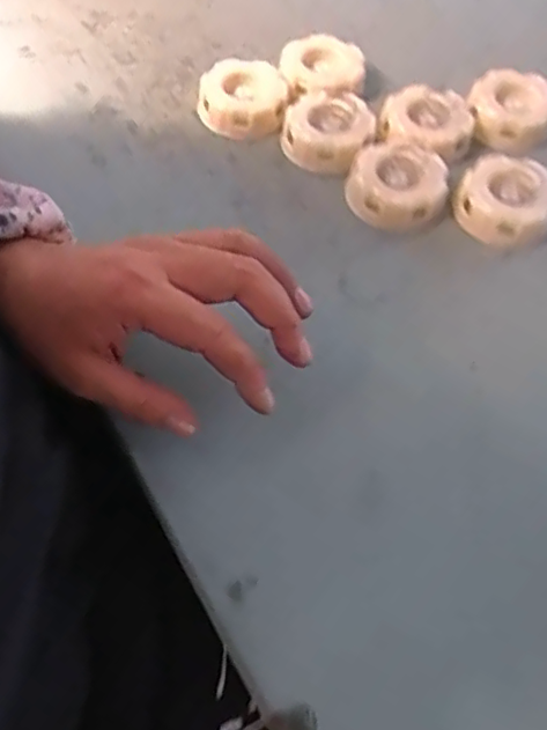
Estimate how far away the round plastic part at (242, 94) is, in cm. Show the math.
Edge pixels: (197, 99), (289, 99)
True span ≈ 6.5 cm
Span in pixels = 289 - 197 = 92 px
Focal length ≈ 670 px
Distance = focal length × true span / span in pixels = 670 × 6.5 / 92 = 47.3 cm
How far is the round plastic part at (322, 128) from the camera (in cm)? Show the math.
Edge pixels: (280, 133), (375, 133)
True span ≈ 6.5 cm
Span in pixels = 375 - 280 = 95 px
Distance = focal length × true span / span in pixels = 670 × 6.5 / 95 = 45.8 cm
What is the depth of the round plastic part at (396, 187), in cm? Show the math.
Edge pixels: (344, 187), (449, 187)
True span ≈ 6.8 cm
Span in pixels = 449 - 344 = 105 px
Distance = focal length × true span / span in pixels = 670 × 6.8 / 105 = 43.4 cm
